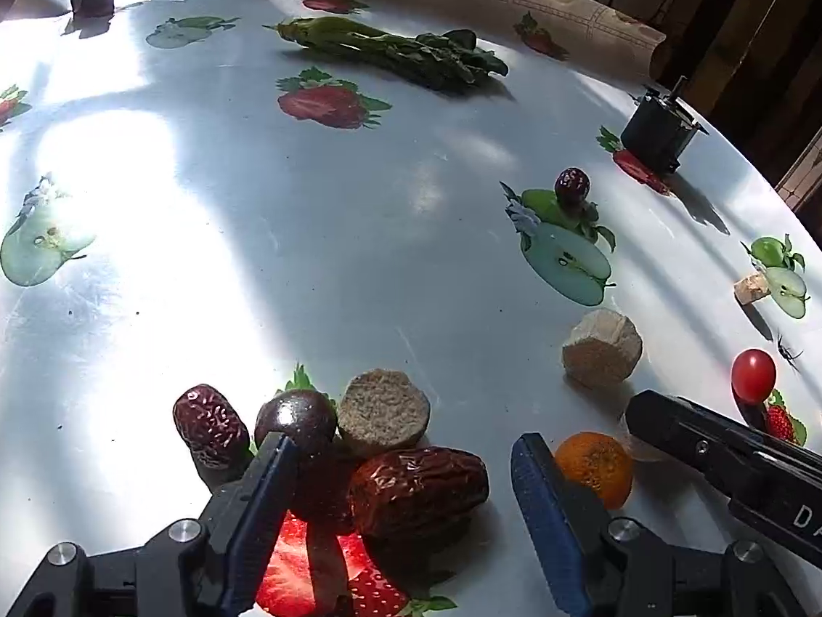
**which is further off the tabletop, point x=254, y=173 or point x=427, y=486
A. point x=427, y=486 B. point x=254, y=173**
A. point x=427, y=486

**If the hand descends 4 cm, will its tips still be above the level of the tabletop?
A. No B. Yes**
A. No

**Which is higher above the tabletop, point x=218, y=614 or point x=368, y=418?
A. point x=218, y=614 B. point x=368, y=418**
A. point x=218, y=614

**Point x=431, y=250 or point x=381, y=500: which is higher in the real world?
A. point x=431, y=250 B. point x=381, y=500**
B. point x=381, y=500

